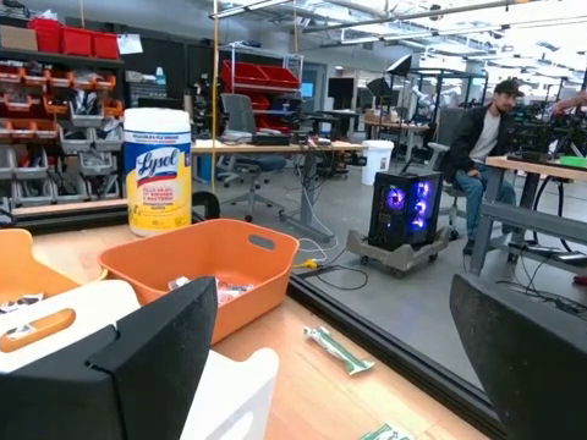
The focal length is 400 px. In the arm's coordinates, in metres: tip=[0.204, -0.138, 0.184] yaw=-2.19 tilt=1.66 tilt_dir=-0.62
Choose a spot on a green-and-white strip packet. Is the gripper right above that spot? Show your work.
Green-and-white strip packet: at (318, 334)
Where the gripper would land: below the picture
Offset right in the picture: about 0.030 m
Offset up in the picture: about 0.284 m
Picture right, in the arm's axes = (cos(yaw), sin(yaw)) = (cos(-2.19), sin(-2.19)) = (-0.580, -0.814)
Picture up, in the arm's axes = (-sin(yaw), cos(yaw)) = (0.814, -0.580)
Move = offset right * picture right + offset up * picture up = 0.030 * (-0.580, -0.814) + 0.284 * (0.814, -0.580) = (0.214, -0.189) m
New position = tip + move = (0.204, -0.138) + (0.214, -0.189) = (0.418, -0.327) m
Distance to move = sqrt(0.214^2 + (-0.189)^2) = 0.286 m
Lined up (within 0.02 m)? 0.286 >= 0.02, so no
